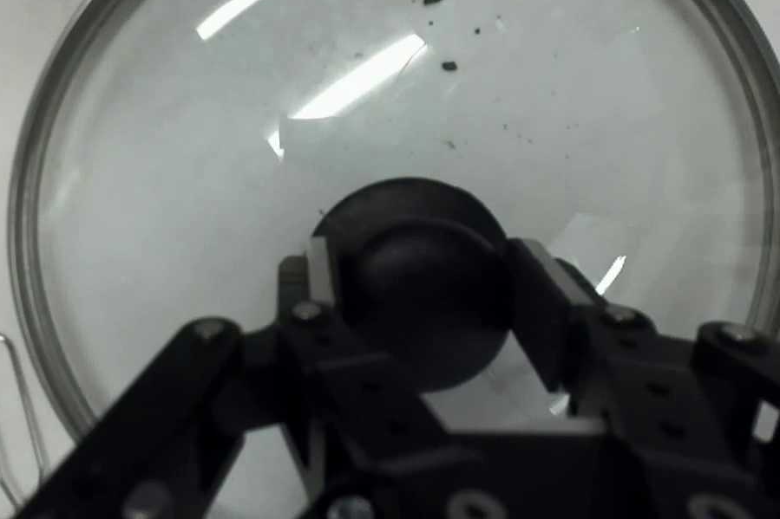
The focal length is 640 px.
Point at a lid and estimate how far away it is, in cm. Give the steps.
Pixel: (499, 45)
Opposite edges: (13, 184), (779, 72)
Apparent size = sqrt((779 - 13)**2 + (184 - 72)**2) = 774 px
Actual size ~ 25.1 cm
Depth = focal length * actual size / apparent size = 640 * 25.1 / 774 = 20.8 cm
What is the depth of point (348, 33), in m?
0.21
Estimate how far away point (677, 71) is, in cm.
20.8
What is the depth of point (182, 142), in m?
0.22
